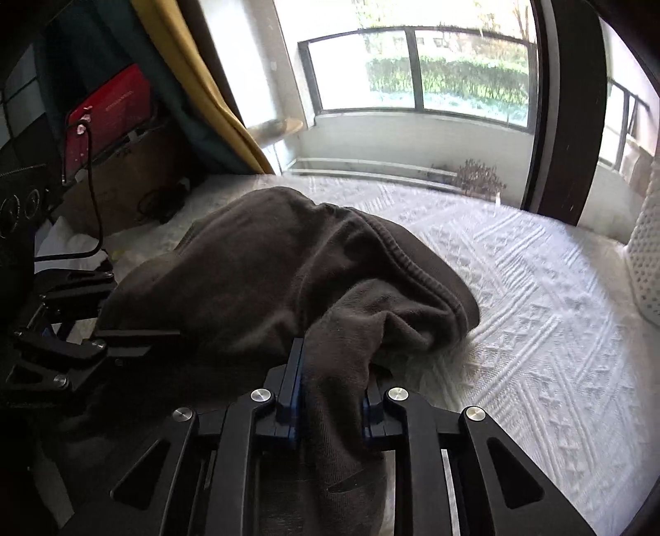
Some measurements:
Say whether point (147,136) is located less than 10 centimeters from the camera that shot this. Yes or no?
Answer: no
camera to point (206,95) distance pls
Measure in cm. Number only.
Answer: 23.3
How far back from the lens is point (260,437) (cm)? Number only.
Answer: 6.2
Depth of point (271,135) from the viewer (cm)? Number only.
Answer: 75.4
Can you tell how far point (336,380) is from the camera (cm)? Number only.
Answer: 7.7
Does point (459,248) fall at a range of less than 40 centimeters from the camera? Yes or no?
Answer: yes
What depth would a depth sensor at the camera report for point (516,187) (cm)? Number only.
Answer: 115.6
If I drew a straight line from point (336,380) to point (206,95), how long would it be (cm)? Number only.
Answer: 35.1
